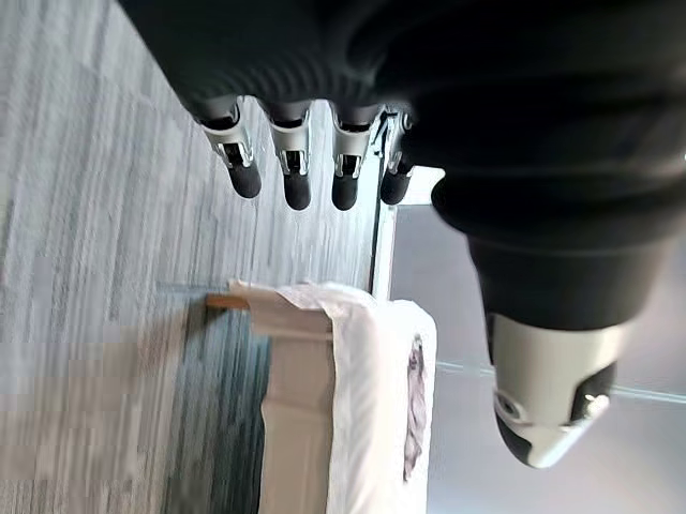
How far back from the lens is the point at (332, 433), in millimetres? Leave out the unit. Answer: 804
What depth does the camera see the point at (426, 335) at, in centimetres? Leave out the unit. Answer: 114.1
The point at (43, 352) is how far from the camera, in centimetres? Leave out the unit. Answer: 66.0
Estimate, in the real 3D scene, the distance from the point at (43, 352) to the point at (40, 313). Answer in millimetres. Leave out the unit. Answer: 80
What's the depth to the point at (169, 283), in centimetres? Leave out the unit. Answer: 91.4
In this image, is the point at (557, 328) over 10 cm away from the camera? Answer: No
